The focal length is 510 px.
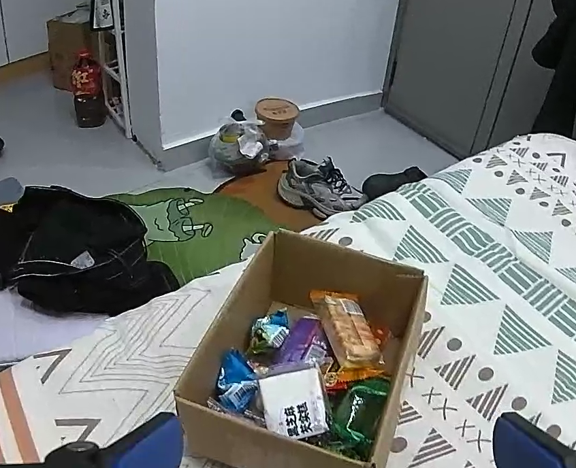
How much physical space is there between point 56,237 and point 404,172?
3.182 feet

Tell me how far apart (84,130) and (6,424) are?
147.6cm

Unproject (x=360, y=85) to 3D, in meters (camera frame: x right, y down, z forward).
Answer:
(0.255, -0.549, 1.790)

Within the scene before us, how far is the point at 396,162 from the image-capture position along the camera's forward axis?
63.79 inches

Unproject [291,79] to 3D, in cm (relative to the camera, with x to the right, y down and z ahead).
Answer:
(0.5, -50.4, 159.5)

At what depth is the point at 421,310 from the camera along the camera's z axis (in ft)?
1.36

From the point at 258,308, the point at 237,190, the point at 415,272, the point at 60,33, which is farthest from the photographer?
the point at 60,33

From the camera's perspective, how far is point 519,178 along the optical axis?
0.73 m

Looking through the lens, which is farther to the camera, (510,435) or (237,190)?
(237,190)

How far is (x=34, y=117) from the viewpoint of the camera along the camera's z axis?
5.729 feet

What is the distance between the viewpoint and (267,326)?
45.2cm

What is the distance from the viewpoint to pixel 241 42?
140.7cm

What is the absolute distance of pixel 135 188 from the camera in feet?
4.68

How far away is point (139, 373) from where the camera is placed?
43.5cm

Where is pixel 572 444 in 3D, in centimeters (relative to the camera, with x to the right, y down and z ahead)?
(25.7, 18.7, 37.8)

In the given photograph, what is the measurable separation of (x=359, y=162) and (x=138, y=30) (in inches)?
31.33

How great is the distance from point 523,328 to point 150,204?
108.3cm

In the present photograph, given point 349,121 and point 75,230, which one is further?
point 349,121

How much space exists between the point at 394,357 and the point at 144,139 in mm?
1284

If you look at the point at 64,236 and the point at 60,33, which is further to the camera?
the point at 60,33

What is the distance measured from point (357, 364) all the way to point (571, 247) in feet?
1.31

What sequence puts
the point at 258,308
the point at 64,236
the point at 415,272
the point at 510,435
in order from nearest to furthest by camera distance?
the point at 510,435 < the point at 415,272 < the point at 258,308 < the point at 64,236

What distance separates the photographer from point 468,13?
1.45 meters
